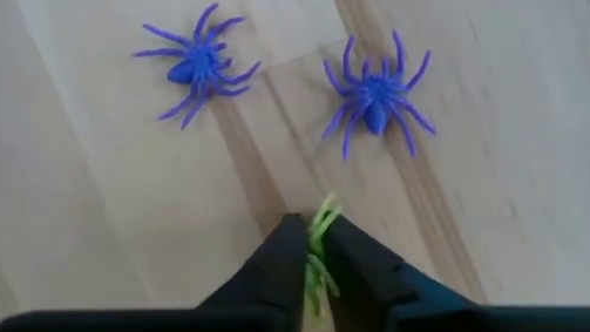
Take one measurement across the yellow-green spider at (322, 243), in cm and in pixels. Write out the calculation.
Actual span ≈ 3.6 cm
Edge pixels: (321, 315), (324, 201)
Apparent span = √((324 - 321)² + (315 - 201)²) = 114 px
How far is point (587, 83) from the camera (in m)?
0.097
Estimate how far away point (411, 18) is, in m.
0.100
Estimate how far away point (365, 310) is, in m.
0.069
